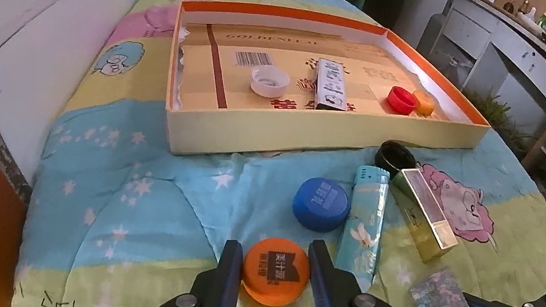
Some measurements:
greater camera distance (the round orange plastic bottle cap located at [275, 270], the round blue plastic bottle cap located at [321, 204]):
round blue plastic bottle cap
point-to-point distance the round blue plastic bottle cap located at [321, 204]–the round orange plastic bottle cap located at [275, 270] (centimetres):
5
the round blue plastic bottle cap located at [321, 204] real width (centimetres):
3
